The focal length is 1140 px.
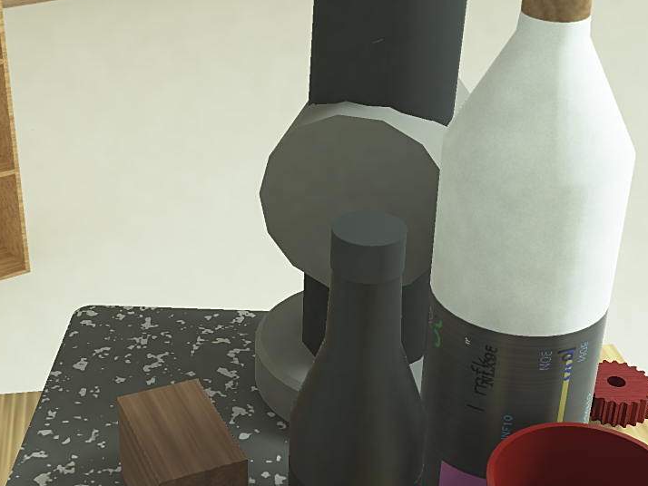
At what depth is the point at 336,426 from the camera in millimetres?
471

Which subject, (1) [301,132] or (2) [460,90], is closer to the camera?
(1) [301,132]

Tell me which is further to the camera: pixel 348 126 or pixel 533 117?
pixel 348 126

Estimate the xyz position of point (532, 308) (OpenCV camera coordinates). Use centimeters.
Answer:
(9.5, 3.0, 51.9)

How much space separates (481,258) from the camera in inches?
20.35

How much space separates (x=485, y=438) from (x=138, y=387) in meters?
0.27

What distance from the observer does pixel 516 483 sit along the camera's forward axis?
53.8cm

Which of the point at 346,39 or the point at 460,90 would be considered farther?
the point at 460,90

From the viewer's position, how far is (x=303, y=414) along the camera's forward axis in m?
0.48

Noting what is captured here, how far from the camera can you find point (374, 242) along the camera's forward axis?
0.44m

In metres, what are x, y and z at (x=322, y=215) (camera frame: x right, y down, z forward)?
(-0.001, -0.015, 0.639)

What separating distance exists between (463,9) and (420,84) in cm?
4.7

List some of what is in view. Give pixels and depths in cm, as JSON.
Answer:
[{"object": "block", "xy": [180, 453], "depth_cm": 60.1}, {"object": "bottle", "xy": [522, 244], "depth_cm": 50.5}, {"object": "gear", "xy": [622, 394], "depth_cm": 72.2}]

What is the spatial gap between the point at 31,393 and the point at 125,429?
0.416ft

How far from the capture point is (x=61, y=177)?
2.51m

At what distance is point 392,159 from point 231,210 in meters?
1.79

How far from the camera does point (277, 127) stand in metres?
2.79

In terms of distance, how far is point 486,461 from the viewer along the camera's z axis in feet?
1.85
